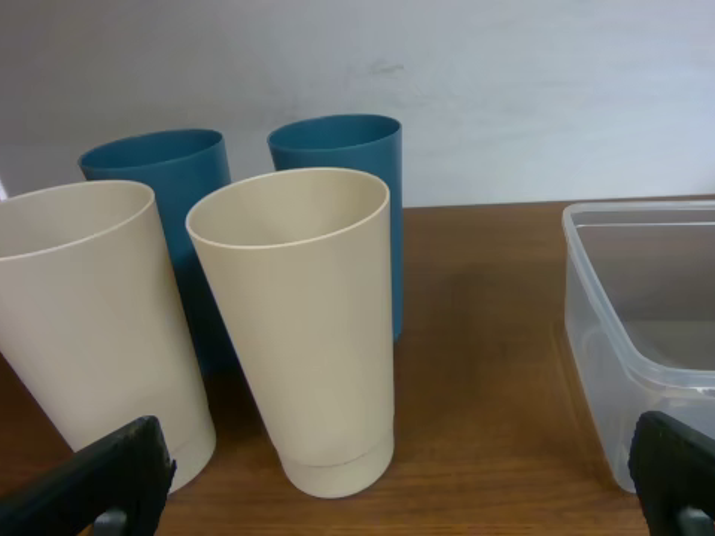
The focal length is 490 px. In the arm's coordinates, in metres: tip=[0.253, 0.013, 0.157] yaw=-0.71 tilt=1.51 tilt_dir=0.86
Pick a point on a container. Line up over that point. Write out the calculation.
Container: at (666, 258)
Spot straight below the gripper: below the picture
Error right in the picture ≈ 0.192 m
Error up in the picture ≈ 0.254 m
Picture right, in the arm's axes = (cos(yaw), sin(yaw)) = (cos(-0.71), sin(-0.71)) = (0.758, -0.652)
Picture up, in the arm's axes = (-sin(yaw), cos(yaw)) = (0.652, 0.758)
Move = error right × picture right + error up × picture up = 0.192 × (0.758, -0.652) + 0.254 × (0.652, 0.758) = (0.311, 0.067) m
Target = tip + move = (0.253, 0.013) + (0.311, 0.067) = (0.564, 0.080) m
Length of the move = √(0.311² + 0.067²) = 0.318 m
Lined up before the move (within 0.02 m)? 0.318 ≥ 0.02, so no
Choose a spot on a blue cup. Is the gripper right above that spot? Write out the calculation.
Blue cup: at (349, 149)
Spot straight below the gripper: below the picture
Error right in the picture ≈ -0.033 m
Error up in the picture ≈ 0.216 m
Picture right, in the arm's axes = (cos(yaw), sin(yaw)) = (cos(-0.71), sin(-0.71)) = (0.758, -0.652)
Picture up, in the arm's axes = (-sin(yaw), cos(yaw)) = (0.652, 0.758)
Move = error right × picture right + error up × picture up = -0.033 × (0.758, -0.652) + 0.216 × (0.652, 0.758) = (0.116, 0.185) m
Target = tip + move = (0.253, 0.013) + (0.116, 0.185) = (0.369, 0.198) m
Length of the move = √(0.116² + 0.185²) = 0.218 m
Lined up (within 0.02 m)? 0.218 ≥ 0.02, so no
